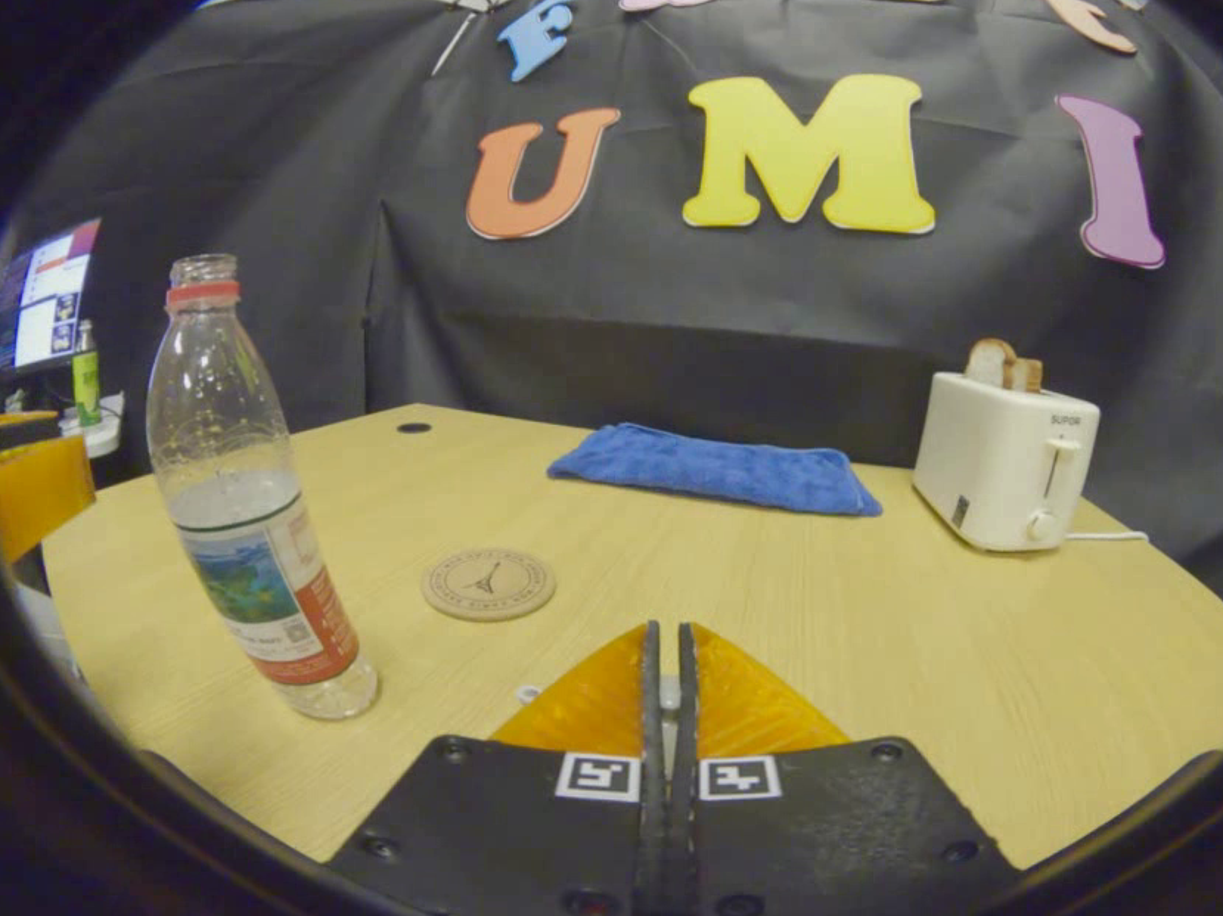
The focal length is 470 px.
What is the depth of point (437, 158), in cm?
76.7
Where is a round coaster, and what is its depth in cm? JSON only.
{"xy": [492, 583], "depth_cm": 28.4}
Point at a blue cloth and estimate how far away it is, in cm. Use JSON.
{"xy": [800, 480], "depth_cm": 51.1}
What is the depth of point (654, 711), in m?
0.090
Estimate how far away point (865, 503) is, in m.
0.472
